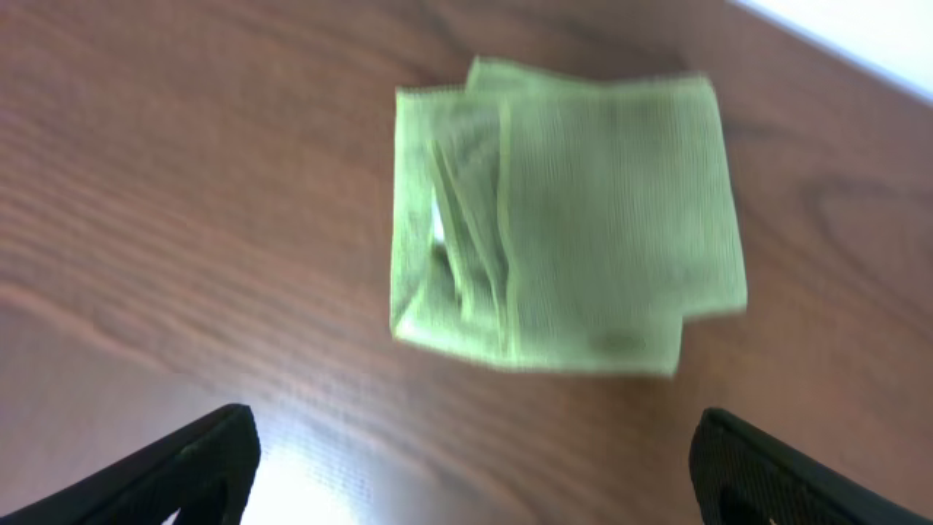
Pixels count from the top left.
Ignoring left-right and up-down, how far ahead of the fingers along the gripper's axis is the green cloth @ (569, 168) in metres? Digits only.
0.164
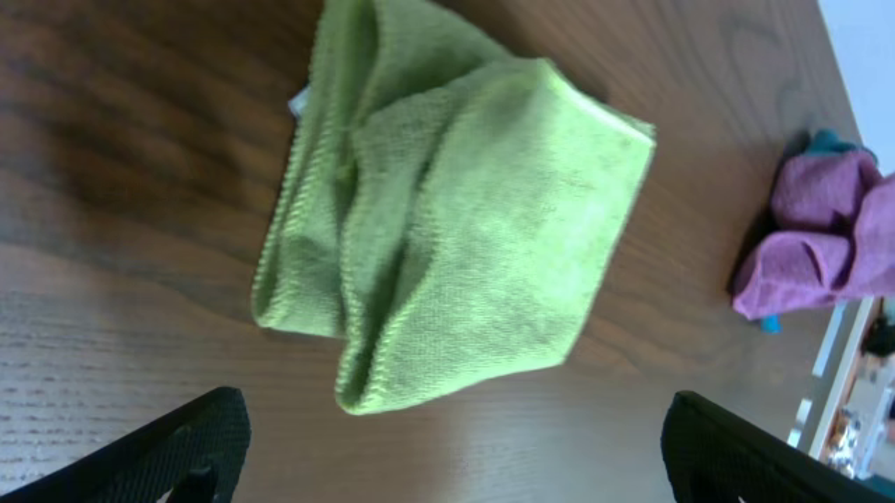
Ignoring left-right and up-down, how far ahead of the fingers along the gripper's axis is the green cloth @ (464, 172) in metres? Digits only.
0.072
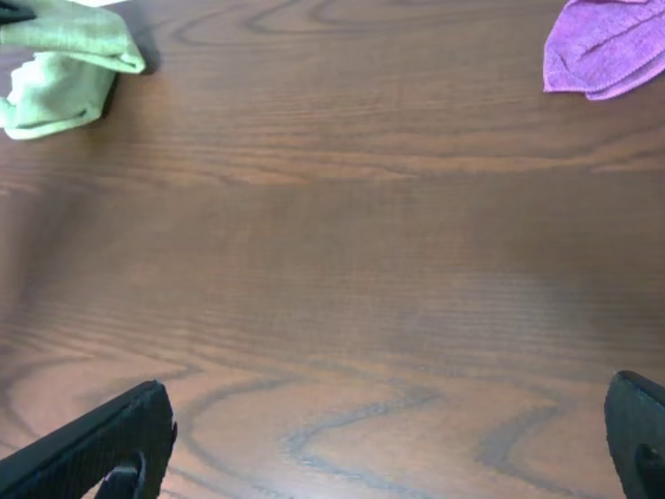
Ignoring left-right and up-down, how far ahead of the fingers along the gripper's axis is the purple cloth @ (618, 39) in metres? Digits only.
0.325
